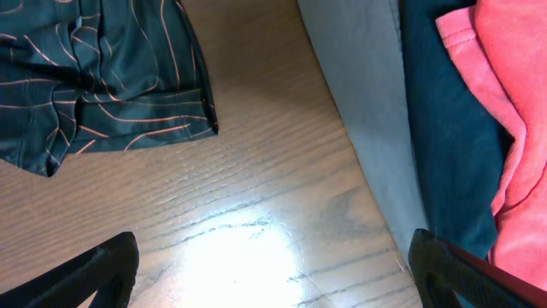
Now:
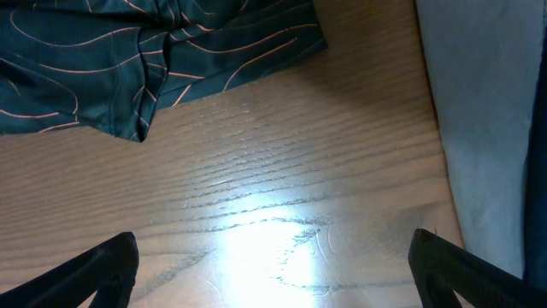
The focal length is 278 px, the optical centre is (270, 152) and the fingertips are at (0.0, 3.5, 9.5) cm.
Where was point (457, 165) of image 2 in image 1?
[363, 152]
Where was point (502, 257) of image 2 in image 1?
[409, 222]
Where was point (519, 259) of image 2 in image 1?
[423, 221]
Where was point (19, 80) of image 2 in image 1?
out of view
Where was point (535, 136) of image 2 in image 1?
[412, 120]
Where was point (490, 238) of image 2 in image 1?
[397, 207]
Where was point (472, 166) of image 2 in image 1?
[372, 150]
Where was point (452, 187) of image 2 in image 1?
[364, 172]
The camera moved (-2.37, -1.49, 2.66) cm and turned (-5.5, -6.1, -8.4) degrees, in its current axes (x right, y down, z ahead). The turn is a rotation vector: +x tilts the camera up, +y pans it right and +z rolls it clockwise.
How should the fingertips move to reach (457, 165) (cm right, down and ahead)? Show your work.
Match in image 1: (363, 152)
Lens distortion: small
Without the rotation = (363, 152) rotated by (5.5, 6.1, 8.4) degrees = (398, 141)
Disparity in x = 398 - 457 = -59 px
Pixels from centre = 398 - 270 = 128 px
Depth = (focal length · move right - pixels from centre · move ahead) / disparity = (278 · (-2.37) - 128 · 2.66) / (-59) = (-658.86 - 340.48) / (-59) = -999.34 / (-59) = 16.9 cm
Right of the camera = (x - centre x) · depth / focal length = (457 - 270) · 16.9 / 278 = 11.4 cm
Down from the camera = (y - centre y) · depth / focal length = (165 - 152) · 16.9 / 278 = 0.8 cm
From the fingertips = (right, down, depth) - fingertips = (11.4, 0.8, 16.9) - (0.0, 3.5, 9.5) = (11.4, -2.7, 7.4) cm
If I closed now, would that point be between the fingertips? no
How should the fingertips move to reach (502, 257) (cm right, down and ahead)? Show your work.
Match in image 1: (409, 222)
Lens distortion: small
Without the rotation = (409, 222) rotated by (5.5, 6.1, 8.4) degrees = (434, 220)
Disparity in x = 434 - 502 = -68 px
Pixels from centre = 434 - 270 = 164 px
Depth = (focal length · move right - pixels from centre · move ahead) / disparity = (278 · (-2.37) - 164 · 2.66) / (-68) = (-658.86 - 436.24) / (-68) = -1095.1 / (-68) = 16.1 cm
Right of the camera = (x - centre x) · depth / focal length = (502 - 270) · 16.1 / 278 = 13.4 cm
Down from the camera = (y - centre y) · depth / focal length = (257 - 152) · 16.1 / 278 = 6.1 cm
From the fingertips = (right, down, depth) - fingertips = (13.4, 6.1, 16.1) - (0.0, 3.5, 9.5) = (13.4, 2.6, 6.6) cm
If I closed now, would that point be between the fingertips? no
